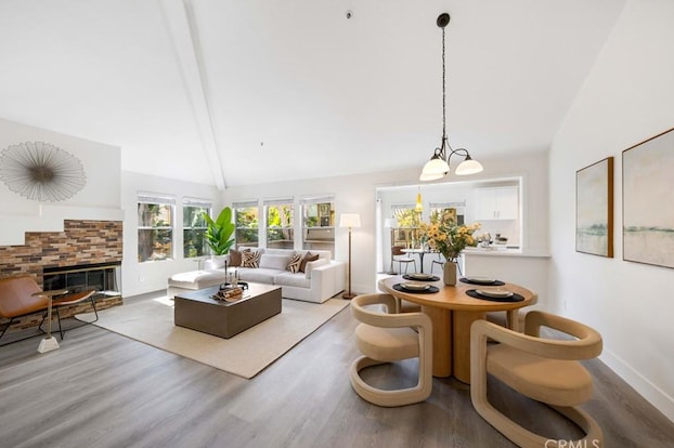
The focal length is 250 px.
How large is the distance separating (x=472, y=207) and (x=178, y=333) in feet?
22.3

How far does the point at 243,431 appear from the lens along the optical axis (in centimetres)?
161

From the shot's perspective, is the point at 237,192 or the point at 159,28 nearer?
the point at 159,28

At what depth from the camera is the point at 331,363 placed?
2408 millimetres

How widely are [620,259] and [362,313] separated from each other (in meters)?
2.38

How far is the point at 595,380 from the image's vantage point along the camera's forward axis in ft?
6.90

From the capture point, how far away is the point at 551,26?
223cm

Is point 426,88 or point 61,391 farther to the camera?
point 426,88

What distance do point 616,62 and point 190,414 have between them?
177 inches

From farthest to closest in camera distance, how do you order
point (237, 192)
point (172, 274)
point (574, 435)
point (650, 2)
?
point (237, 192) → point (172, 274) → point (650, 2) → point (574, 435)

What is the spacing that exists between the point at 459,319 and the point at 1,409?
354cm

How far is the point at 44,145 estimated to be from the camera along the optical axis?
3.51 metres

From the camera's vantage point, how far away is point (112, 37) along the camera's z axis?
2676mm

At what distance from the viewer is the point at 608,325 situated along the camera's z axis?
232cm

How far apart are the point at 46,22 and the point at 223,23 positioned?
162 centimetres

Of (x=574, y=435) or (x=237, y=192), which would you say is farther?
(x=237, y=192)

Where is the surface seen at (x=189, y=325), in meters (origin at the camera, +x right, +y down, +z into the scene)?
(-1.88, 1.29, 3.18)

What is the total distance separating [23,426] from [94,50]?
3474 mm

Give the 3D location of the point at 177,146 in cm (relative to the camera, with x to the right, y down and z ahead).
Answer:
(-297, -144, 465)

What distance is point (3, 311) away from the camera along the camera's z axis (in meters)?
2.70

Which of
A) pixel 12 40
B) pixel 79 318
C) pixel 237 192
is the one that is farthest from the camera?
pixel 237 192

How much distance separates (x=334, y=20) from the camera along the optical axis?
2.44 meters

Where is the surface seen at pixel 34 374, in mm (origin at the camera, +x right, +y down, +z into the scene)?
(-2683, 1340, 2221)
